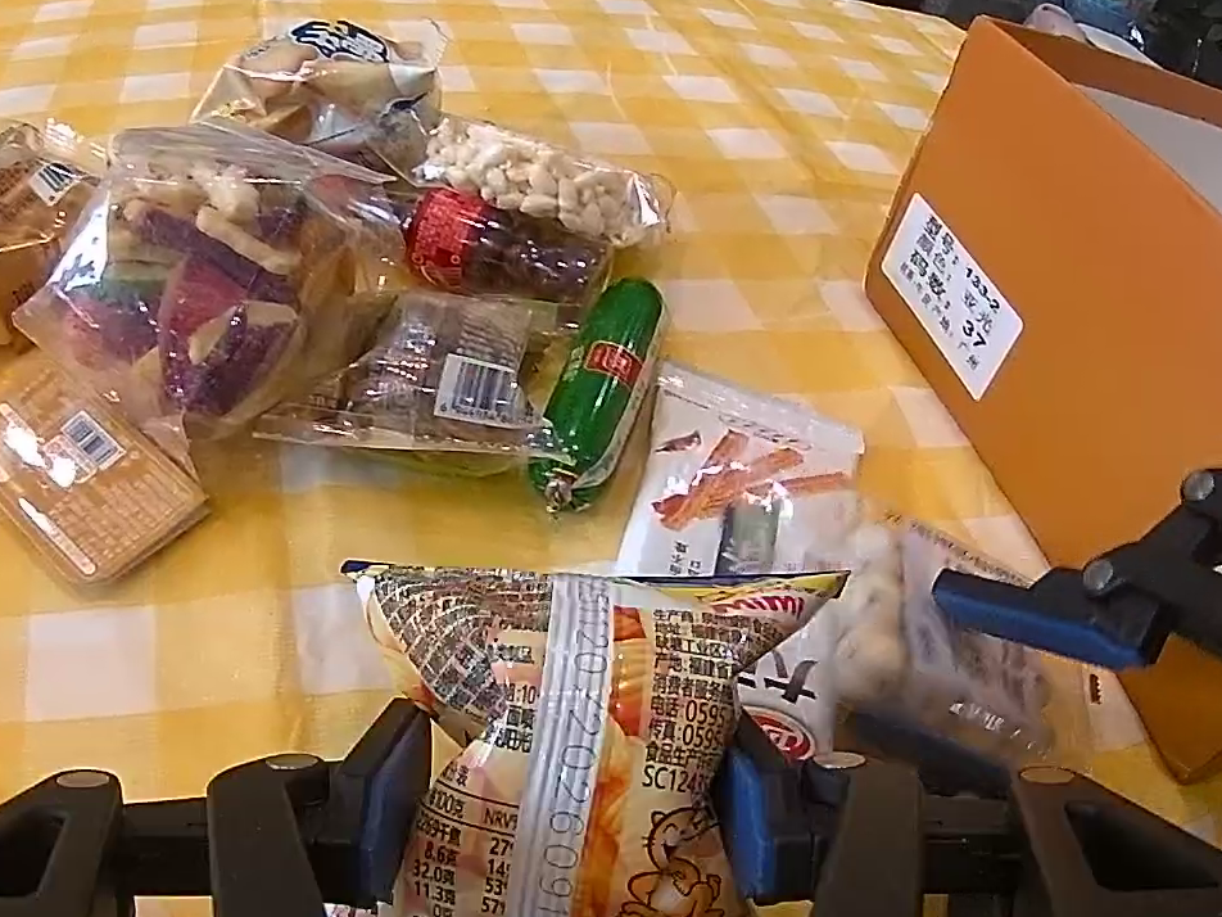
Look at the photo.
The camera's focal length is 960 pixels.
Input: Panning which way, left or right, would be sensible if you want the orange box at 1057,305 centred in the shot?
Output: right
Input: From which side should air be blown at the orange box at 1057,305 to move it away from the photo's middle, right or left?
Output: left
